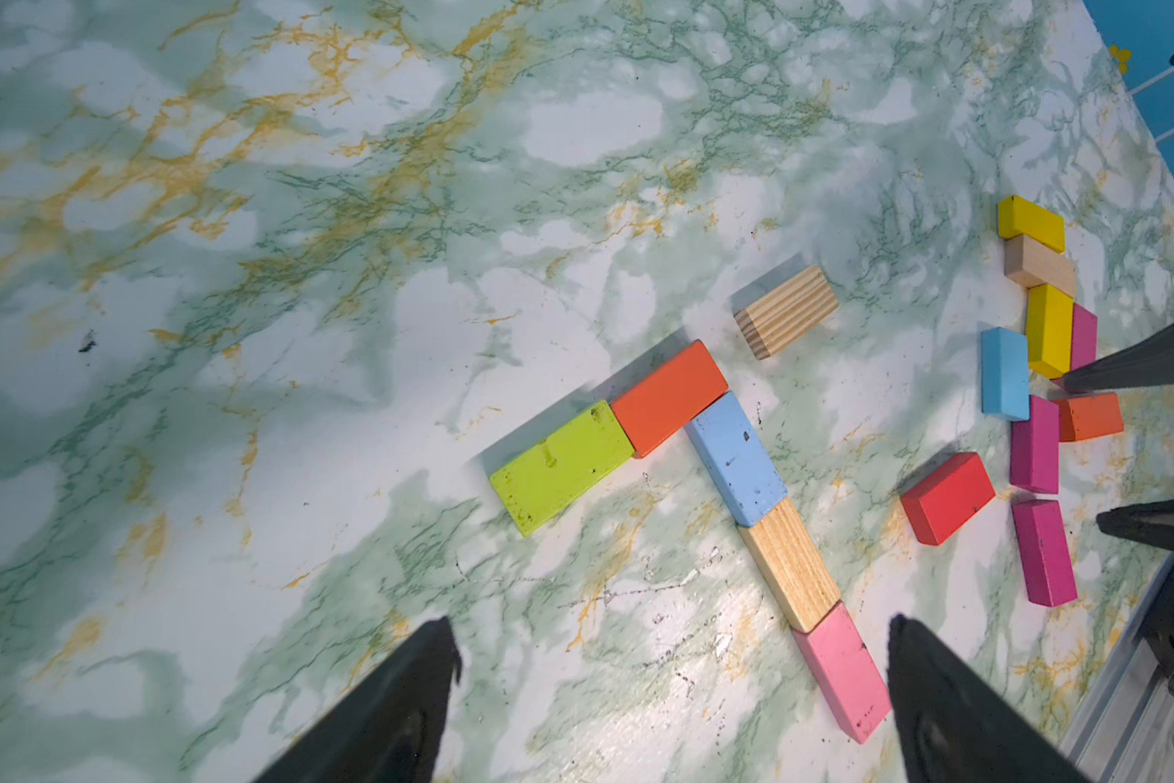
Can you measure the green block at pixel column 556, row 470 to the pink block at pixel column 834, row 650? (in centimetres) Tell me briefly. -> It comes to 17.0 centimeters.
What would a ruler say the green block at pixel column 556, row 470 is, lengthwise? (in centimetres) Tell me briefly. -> Probably 5.9 centimeters.
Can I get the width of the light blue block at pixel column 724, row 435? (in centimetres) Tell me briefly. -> Just about 3.2 centimeters.
